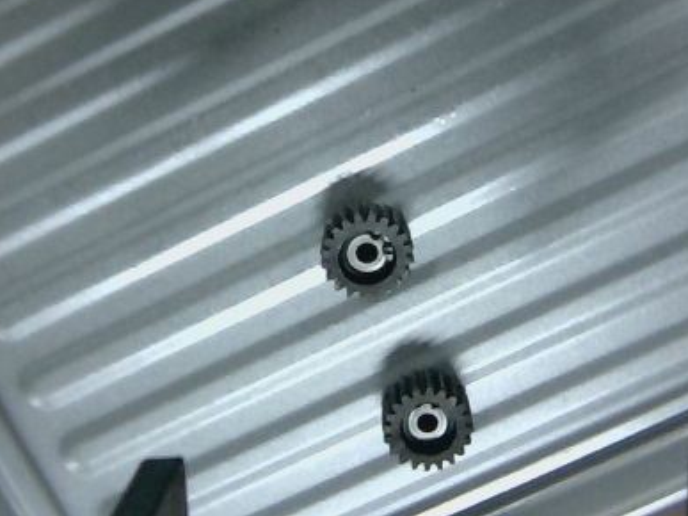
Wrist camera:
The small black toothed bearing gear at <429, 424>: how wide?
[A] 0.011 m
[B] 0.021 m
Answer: B
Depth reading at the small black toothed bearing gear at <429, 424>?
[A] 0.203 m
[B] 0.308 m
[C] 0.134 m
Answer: A
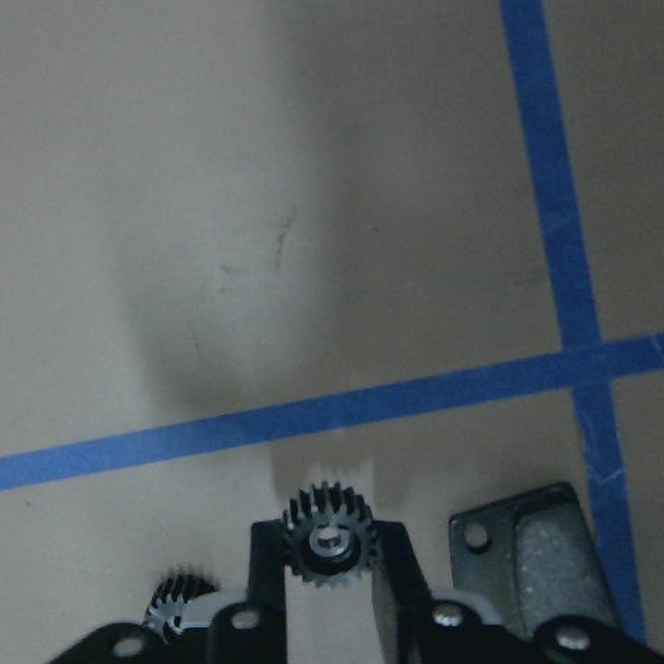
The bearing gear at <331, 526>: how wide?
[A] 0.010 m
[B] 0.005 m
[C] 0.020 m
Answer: C
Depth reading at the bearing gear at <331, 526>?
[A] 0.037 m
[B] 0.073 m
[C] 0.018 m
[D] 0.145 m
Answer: D
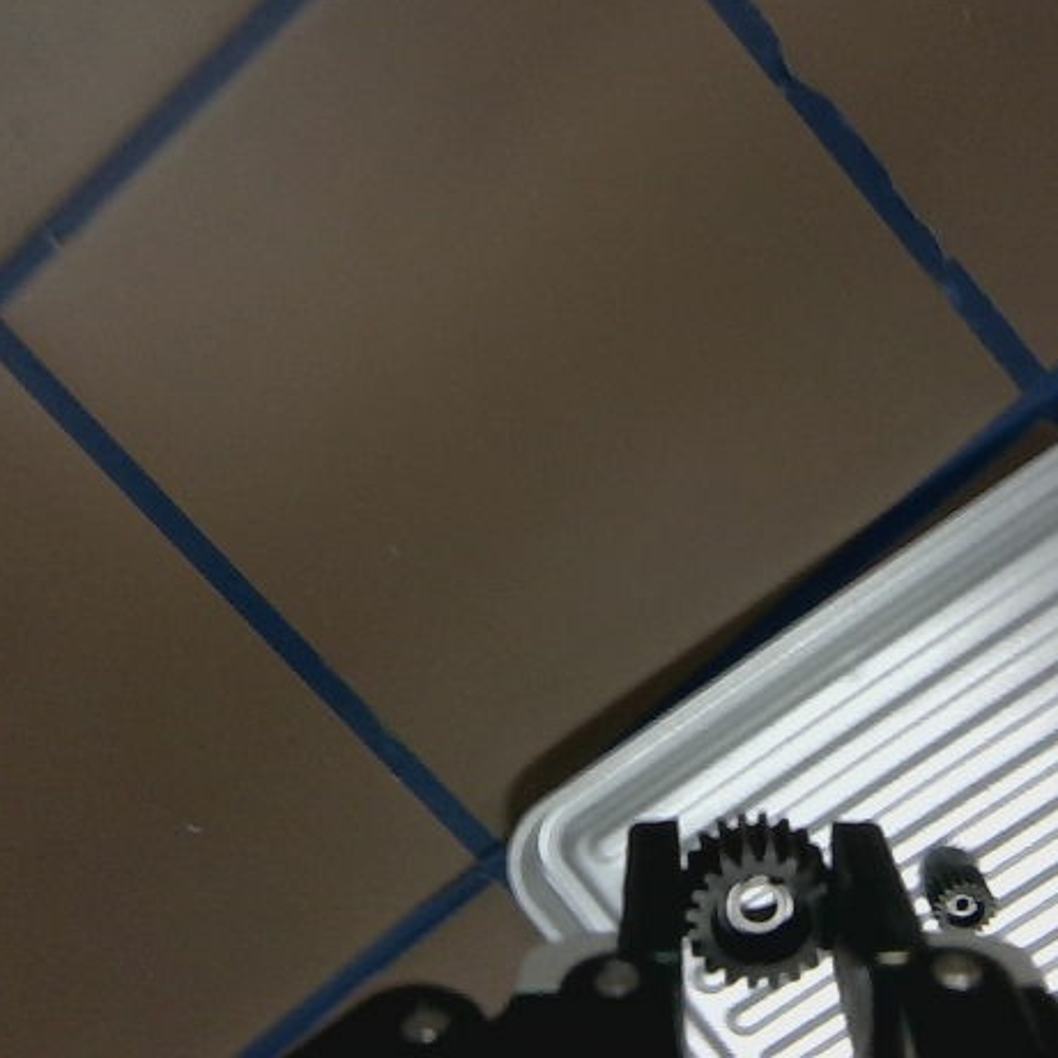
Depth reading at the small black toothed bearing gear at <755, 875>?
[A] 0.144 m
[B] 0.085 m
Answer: A
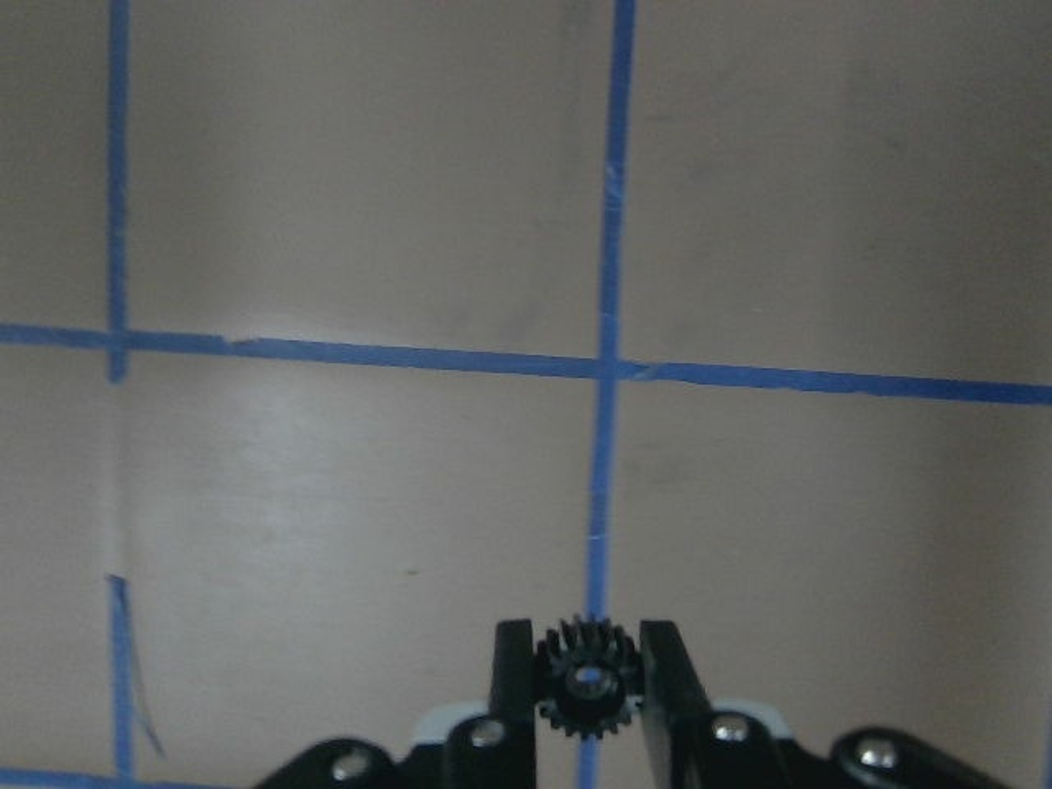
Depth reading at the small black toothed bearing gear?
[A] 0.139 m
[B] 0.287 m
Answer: A
